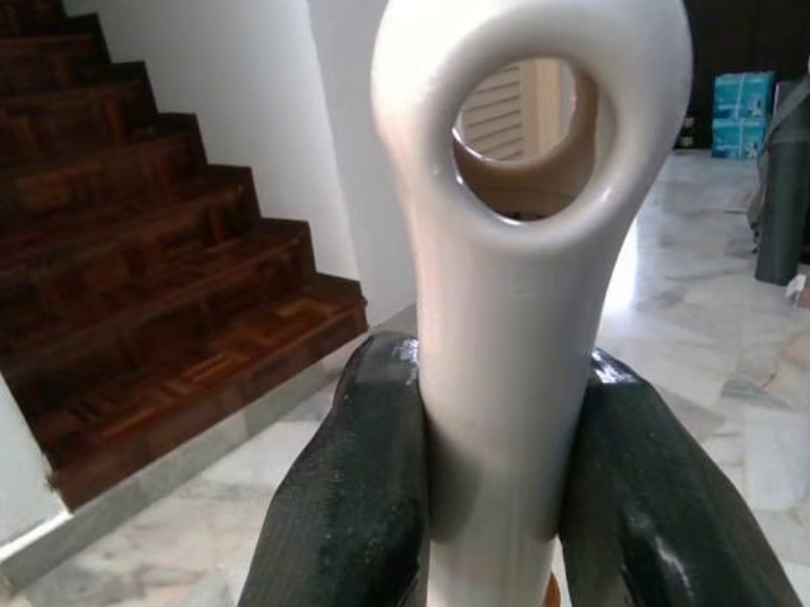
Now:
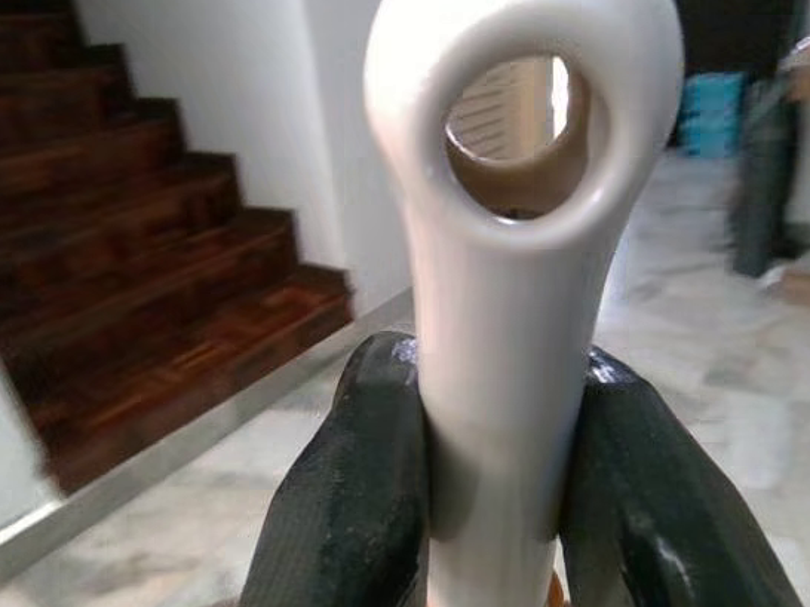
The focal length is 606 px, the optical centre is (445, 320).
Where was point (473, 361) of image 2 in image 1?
moved
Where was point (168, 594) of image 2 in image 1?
out of view
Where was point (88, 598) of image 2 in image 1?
out of view
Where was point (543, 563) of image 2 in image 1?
on the gripper
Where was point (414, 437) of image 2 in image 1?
on the gripper
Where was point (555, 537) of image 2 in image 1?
on the gripper
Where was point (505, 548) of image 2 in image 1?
on the gripper
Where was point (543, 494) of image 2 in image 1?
on the gripper
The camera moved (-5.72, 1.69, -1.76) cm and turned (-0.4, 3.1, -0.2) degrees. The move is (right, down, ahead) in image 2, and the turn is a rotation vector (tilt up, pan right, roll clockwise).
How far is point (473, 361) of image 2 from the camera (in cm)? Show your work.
Match in image 1: it moved, so can't triangulate
Depth ≈ 6.6 cm
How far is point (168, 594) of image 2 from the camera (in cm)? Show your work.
Match in image 1: out of view, so can't triangulate
Depth ≈ 104.6 cm
